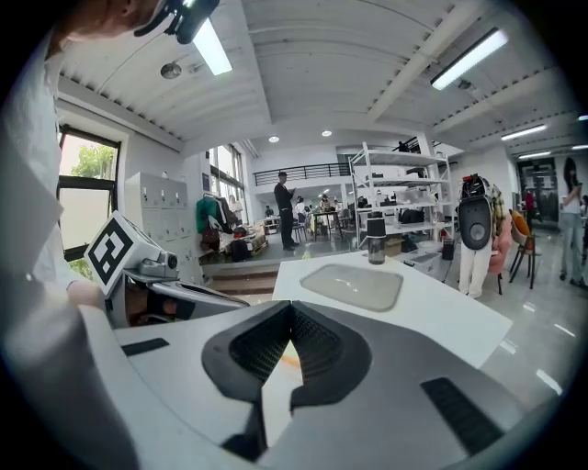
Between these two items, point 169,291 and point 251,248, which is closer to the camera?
point 169,291

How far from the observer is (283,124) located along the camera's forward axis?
2.123 meters

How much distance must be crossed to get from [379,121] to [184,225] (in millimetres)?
4100

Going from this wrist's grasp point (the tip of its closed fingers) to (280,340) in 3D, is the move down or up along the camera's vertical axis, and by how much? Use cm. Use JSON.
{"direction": "down", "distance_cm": 2.9}

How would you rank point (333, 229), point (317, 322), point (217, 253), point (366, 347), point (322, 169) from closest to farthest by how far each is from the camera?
point (366, 347)
point (317, 322)
point (217, 253)
point (333, 229)
point (322, 169)

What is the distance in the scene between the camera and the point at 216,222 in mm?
2841

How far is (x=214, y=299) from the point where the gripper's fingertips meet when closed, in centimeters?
7.8

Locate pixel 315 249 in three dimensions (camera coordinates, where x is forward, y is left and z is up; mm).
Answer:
(2954, -502, -350)

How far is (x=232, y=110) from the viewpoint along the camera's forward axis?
1742 mm

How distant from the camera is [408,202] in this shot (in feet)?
6.351

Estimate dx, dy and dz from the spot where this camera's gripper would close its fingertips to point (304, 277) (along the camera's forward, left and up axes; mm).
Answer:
(497, -62, -148)

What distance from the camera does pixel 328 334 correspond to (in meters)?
0.066

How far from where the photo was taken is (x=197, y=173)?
2.856 m

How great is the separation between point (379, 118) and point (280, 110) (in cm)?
197.6

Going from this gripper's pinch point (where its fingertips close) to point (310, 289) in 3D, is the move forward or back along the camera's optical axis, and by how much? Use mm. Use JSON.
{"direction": "forward", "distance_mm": 394}

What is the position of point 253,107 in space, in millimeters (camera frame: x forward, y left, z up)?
(1786, 650, 2080)

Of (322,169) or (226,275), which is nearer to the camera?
(226,275)

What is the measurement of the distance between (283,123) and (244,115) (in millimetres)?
706

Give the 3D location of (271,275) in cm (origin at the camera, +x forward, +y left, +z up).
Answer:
(227.4, 35.3, -72.6)

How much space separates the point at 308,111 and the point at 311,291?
2.865 metres

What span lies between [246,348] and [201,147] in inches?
130.45

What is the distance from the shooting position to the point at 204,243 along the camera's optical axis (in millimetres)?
2724

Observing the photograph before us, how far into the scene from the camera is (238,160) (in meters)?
5.072

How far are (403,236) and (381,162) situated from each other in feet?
4.621

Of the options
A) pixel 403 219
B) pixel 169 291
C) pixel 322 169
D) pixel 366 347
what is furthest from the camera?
pixel 322 169

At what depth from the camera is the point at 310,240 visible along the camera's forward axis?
371.3 cm

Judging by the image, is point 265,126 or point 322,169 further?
point 322,169
